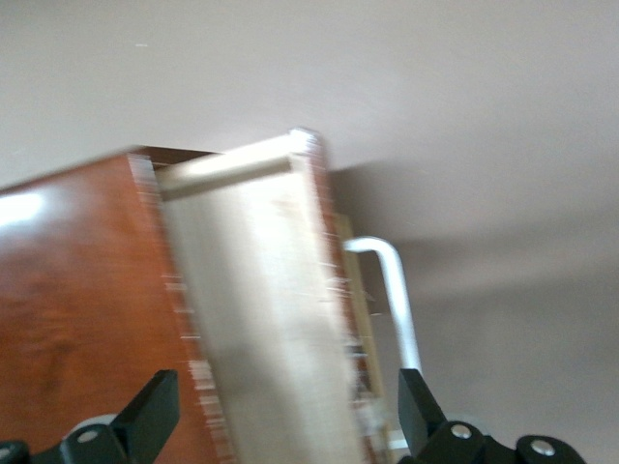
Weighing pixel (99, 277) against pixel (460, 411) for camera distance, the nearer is pixel (99, 277).
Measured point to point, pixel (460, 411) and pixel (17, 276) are 18 inches apart.
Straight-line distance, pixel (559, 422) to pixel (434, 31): 17 inches.
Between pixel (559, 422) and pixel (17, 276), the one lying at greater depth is pixel (559, 422).
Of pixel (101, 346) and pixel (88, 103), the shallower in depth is pixel (101, 346).
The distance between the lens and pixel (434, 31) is 15 inches.
